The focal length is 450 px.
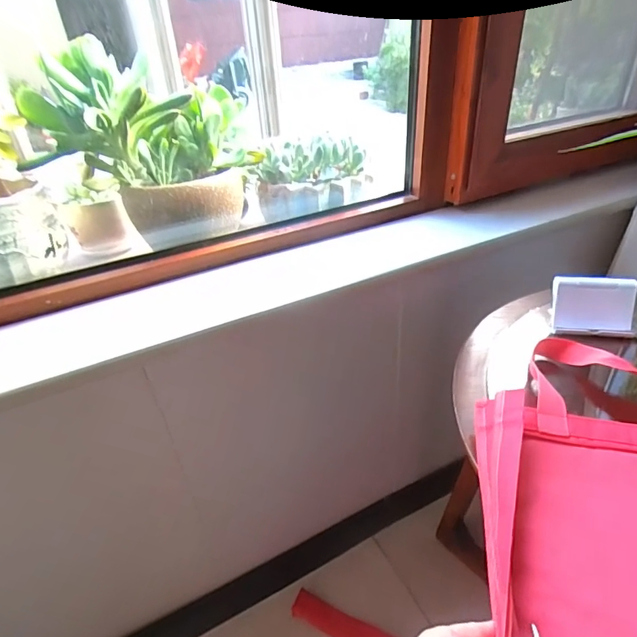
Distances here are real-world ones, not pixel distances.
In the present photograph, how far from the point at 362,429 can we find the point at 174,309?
1.480 ft

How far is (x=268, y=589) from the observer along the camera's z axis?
89.5 centimetres

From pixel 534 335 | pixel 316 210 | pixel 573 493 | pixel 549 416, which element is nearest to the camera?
pixel 573 493

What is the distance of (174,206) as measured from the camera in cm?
65.7

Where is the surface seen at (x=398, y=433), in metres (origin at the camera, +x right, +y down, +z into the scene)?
(0.168, 0.241, 0.943)

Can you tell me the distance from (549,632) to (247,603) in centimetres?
70.9

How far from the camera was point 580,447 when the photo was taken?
0.441 m

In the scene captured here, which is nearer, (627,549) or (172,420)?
(627,549)

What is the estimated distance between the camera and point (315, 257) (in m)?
0.762

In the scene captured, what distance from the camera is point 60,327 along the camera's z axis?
2.156 feet

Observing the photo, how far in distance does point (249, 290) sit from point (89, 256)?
321mm

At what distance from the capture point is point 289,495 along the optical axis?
927 mm

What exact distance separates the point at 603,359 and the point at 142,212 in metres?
0.631

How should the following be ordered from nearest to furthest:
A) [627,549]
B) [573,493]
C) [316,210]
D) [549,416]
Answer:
[627,549], [573,493], [549,416], [316,210]

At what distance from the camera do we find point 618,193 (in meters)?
0.804

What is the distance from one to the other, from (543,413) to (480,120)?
1.639ft

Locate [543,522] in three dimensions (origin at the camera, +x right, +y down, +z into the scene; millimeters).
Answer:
(191, 173, 382)

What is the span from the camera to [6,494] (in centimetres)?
62.6

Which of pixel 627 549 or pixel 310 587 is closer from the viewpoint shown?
pixel 627 549

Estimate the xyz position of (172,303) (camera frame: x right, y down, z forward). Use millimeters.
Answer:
(-231, -25, 714)

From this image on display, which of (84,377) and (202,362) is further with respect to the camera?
(202,362)

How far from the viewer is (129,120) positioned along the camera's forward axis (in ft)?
1.966

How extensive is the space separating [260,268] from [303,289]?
3.25 inches
